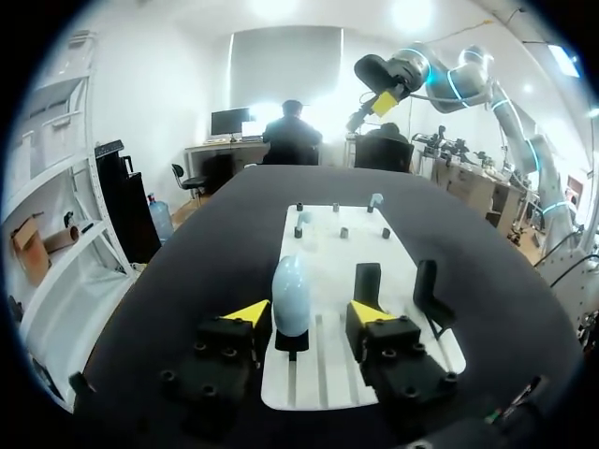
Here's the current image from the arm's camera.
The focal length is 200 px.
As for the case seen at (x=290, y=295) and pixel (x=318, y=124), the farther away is pixel (x=318, y=124).
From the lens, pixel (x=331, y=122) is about 2.30 metres away.
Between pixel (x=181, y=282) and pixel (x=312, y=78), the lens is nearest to pixel (x=181, y=282).
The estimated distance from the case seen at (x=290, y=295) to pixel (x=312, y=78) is 2.75 metres.
